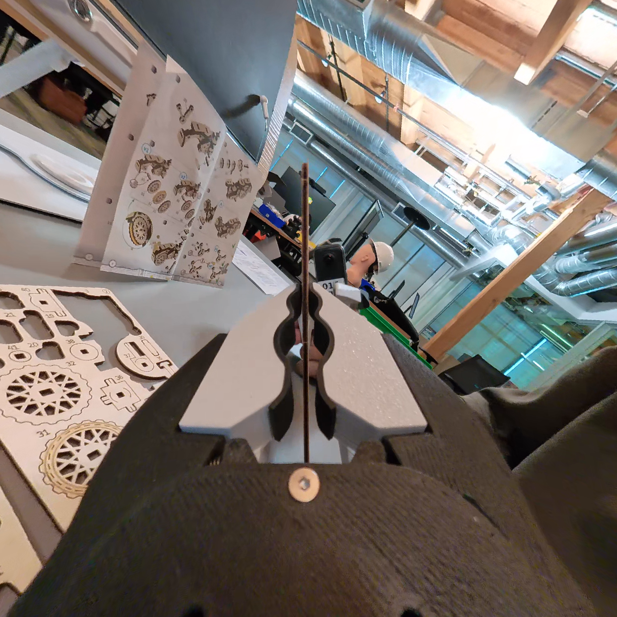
the spot at (208, 240) observed depth (cm)	31
camera range to the spot at (574, 296) (cm)	358
direct distance the spot at (211, 117)–the spot at (109, 118) (cm)	534
sensor-to-spot at (211, 117) distance (cm)	23
